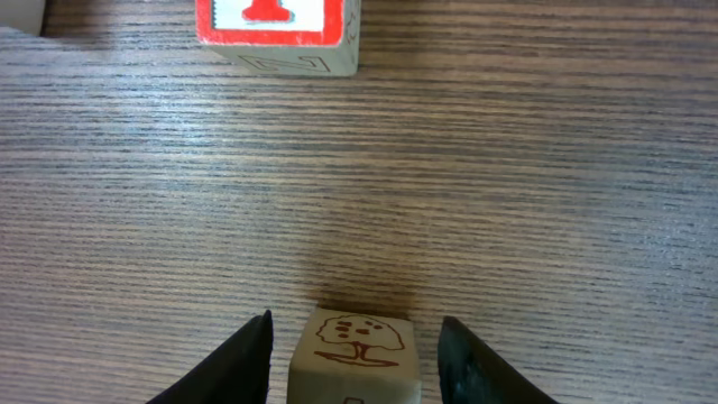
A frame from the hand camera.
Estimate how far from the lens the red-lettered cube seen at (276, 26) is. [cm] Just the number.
7.0

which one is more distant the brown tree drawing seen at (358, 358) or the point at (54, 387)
point at (54, 387)

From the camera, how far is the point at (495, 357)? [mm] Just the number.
70

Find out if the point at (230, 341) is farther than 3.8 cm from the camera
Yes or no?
Yes

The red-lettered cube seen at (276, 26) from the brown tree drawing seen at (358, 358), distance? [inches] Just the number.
2.9

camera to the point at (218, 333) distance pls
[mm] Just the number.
116

